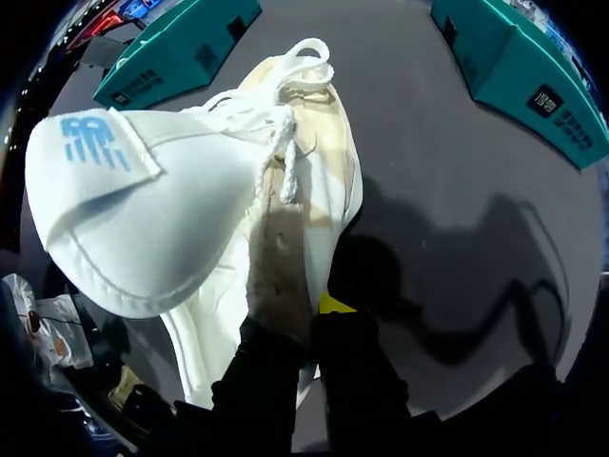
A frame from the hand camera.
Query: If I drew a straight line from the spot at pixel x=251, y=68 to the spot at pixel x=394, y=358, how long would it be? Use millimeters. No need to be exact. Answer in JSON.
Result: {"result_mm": 416}
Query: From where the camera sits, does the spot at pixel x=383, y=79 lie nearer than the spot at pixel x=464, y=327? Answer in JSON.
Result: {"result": false}
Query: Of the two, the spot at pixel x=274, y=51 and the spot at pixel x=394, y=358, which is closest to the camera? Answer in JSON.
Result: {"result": "spot at pixel x=394, y=358"}
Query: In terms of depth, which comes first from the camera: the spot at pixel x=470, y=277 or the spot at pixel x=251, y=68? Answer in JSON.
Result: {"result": "spot at pixel x=470, y=277"}
